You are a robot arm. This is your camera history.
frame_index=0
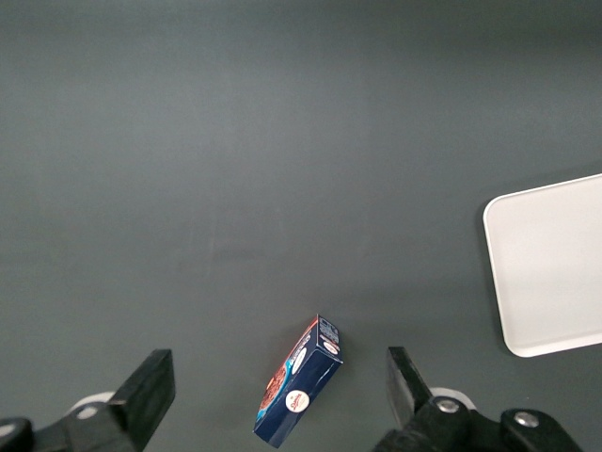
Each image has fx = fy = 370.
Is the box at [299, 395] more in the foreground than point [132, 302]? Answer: yep
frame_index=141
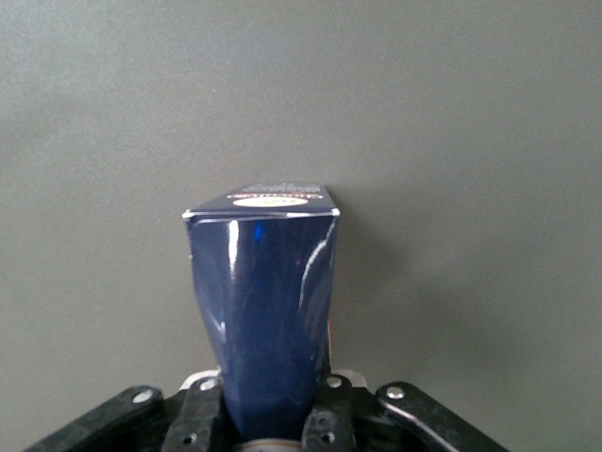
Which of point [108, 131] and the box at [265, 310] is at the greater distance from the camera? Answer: point [108, 131]
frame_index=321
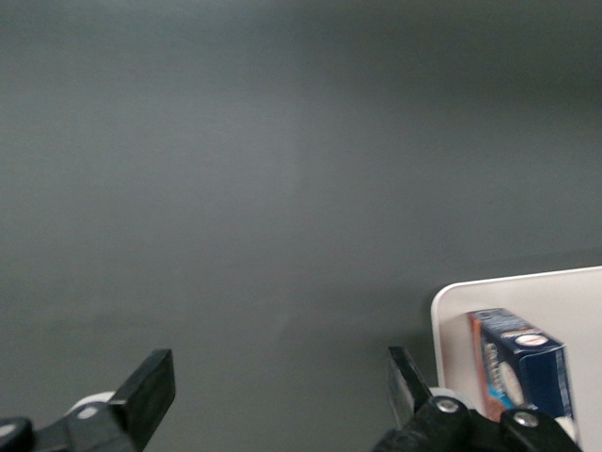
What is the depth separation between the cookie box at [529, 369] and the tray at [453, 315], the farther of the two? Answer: 12.0 centimetres
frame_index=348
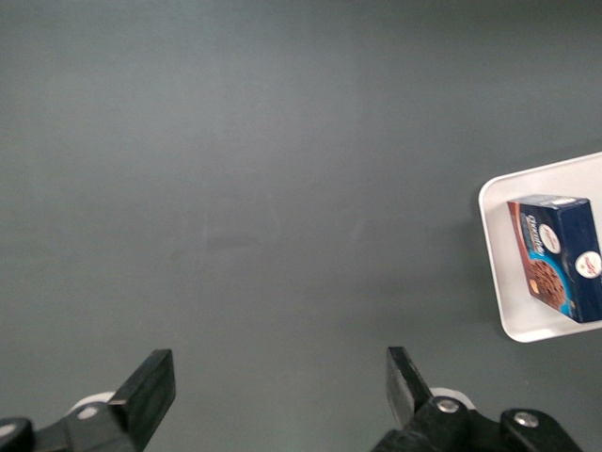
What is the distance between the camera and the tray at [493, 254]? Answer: 56.6 centimetres
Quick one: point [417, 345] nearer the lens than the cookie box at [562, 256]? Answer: nope
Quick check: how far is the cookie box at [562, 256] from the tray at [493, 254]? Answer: 11.9 centimetres
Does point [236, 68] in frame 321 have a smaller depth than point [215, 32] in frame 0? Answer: yep
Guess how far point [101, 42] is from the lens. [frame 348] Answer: 55.8 centimetres
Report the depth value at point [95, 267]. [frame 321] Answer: 47.0 centimetres
